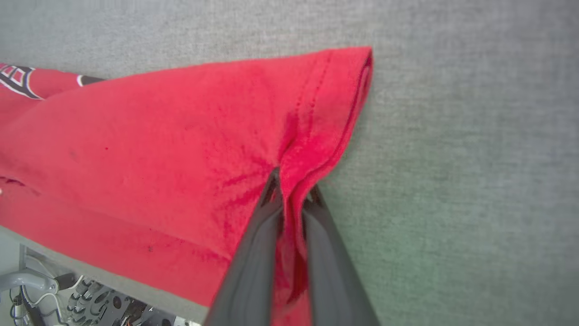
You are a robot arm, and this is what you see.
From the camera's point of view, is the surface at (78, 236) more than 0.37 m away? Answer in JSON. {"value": false}
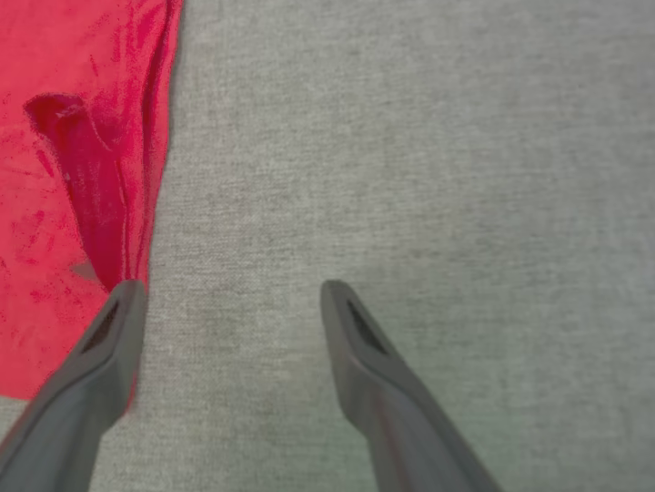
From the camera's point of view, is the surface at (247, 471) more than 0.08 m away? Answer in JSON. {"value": true}
